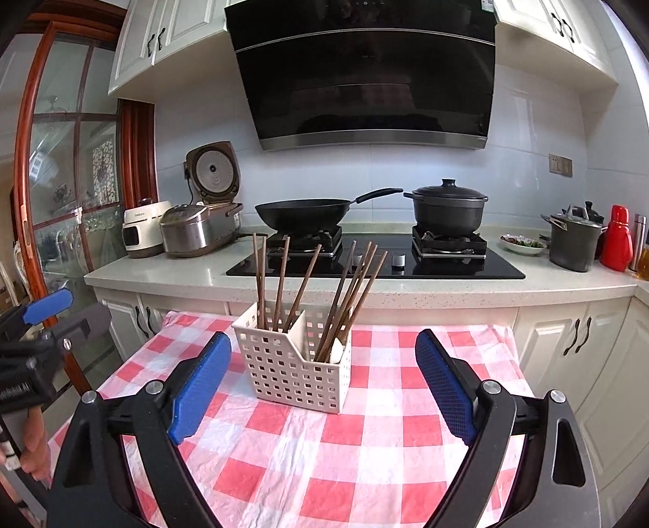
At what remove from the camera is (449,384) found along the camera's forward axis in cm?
8.0

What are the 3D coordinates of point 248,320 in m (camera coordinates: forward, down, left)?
(0.356, 0.081, 0.109)

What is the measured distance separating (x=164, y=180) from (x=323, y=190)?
910mm

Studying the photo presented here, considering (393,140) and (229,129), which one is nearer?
(393,140)

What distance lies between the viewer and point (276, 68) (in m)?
0.692

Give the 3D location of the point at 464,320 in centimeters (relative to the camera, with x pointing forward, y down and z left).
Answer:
(51.4, 12.7, -31.7)

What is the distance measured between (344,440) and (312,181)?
0.968 metres

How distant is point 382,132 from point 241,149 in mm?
632

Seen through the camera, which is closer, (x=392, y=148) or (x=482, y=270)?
(x=482, y=270)

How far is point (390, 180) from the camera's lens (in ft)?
3.266

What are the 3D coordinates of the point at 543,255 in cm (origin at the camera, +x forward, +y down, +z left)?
(65.8, -3.2, -76.4)

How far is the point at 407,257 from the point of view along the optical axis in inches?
27.78

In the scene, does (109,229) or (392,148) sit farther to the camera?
(109,229)

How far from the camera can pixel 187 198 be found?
1.190 m

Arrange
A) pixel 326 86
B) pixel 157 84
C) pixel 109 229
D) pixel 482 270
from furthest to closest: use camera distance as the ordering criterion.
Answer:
pixel 109 229
pixel 157 84
pixel 326 86
pixel 482 270

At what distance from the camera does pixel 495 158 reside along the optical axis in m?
0.869

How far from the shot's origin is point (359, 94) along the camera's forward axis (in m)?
0.742

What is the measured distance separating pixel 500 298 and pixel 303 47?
0.923 metres

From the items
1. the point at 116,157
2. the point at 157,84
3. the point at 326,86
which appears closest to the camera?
the point at 326,86

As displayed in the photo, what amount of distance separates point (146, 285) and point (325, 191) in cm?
77.6

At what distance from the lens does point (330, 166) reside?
1020mm

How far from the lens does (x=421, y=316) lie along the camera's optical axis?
52.9 centimetres

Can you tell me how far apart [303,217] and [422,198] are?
34.4 cm
